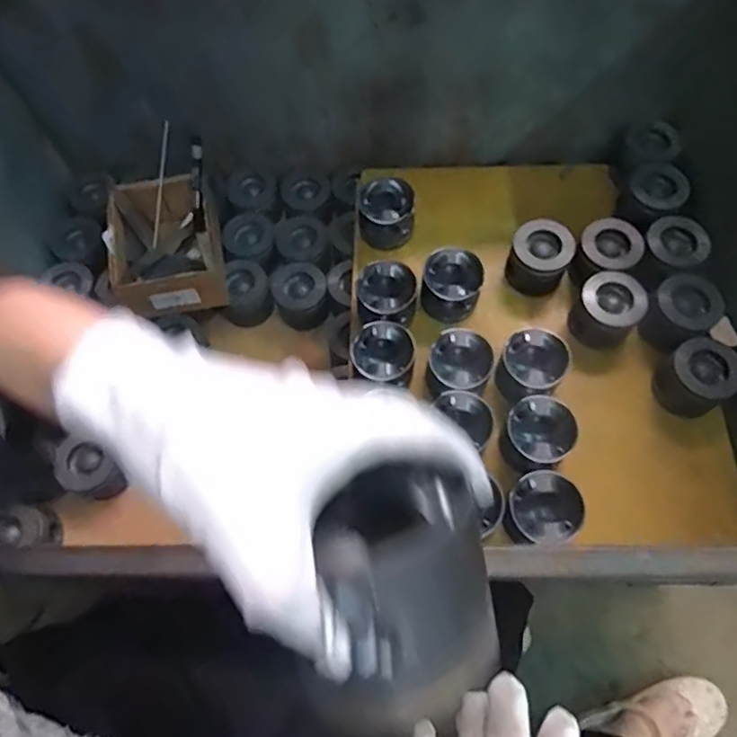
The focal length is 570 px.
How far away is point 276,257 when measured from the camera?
98.9 centimetres

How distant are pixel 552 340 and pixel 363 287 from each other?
0.28 metres

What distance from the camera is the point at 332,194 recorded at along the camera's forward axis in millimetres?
1032

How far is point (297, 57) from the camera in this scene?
86.6cm

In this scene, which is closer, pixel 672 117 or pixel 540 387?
pixel 540 387

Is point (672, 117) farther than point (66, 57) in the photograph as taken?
Yes

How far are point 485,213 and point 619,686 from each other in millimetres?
815

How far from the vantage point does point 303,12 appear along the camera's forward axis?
806 mm

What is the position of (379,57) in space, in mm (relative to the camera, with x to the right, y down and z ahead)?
(17, -462, 852)

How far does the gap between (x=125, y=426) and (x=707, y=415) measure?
829 mm

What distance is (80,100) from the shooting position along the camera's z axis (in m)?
0.87

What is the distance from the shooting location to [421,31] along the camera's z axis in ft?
2.67

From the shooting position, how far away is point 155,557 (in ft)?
1.32

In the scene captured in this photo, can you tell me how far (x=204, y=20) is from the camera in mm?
819

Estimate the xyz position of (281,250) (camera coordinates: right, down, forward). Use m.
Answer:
(-0.149, -0.203, 0.986)

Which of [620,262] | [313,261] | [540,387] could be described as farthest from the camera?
[313,261]

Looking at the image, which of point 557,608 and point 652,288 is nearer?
point 652,288

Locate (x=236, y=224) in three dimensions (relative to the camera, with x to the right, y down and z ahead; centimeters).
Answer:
(-23.1, -25.3, 100.3)

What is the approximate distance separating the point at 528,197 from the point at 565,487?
0.53 metres

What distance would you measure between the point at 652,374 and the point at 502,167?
0.44 m

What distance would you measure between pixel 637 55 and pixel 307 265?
0.58 metres

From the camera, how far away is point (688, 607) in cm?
95.6

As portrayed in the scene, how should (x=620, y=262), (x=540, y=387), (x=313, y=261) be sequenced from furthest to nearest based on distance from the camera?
(x=313, y=261)
(x=620, y=262)
(x=540, y=387)
